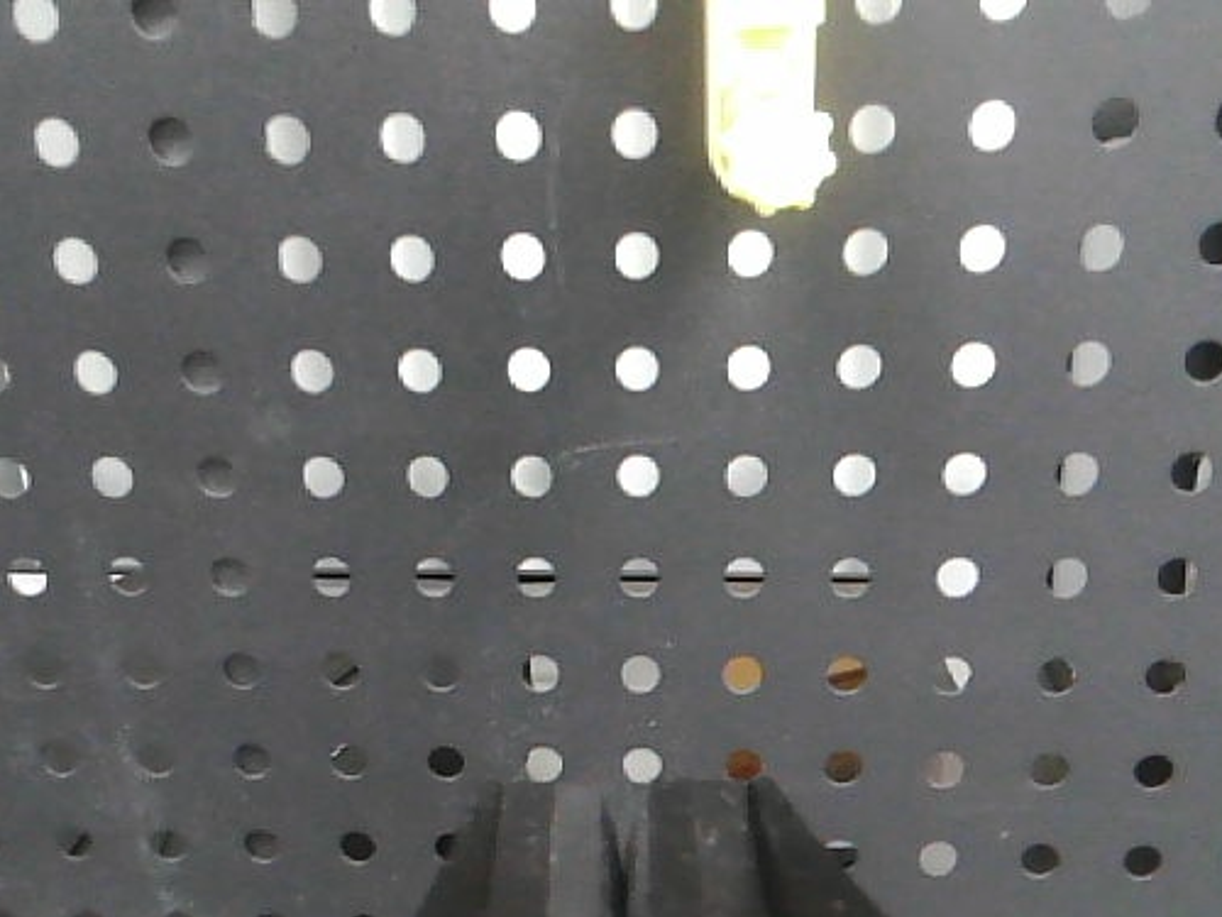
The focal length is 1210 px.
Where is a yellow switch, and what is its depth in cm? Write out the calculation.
Position in the image: (766, 135)
Edge pixels: (706, 108), (814, 106)
Apparent span = sqrt((814 - 706)^2 + (108 - 106)^2) = 108 px
Real span ≈ 1.4 cm
Depth = focal length * real span / apparent span = 1210 * 1.4 / 108 = 15.7 cm
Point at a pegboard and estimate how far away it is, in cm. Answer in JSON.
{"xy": [348, 434], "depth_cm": 18.4}
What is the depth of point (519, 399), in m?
0.18
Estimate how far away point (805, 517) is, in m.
0.18
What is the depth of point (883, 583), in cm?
18.5
